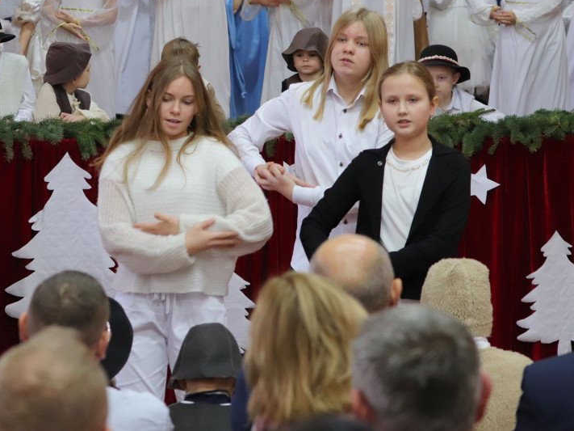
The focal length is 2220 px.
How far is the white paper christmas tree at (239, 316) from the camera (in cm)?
1125.8
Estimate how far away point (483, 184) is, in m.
10.891
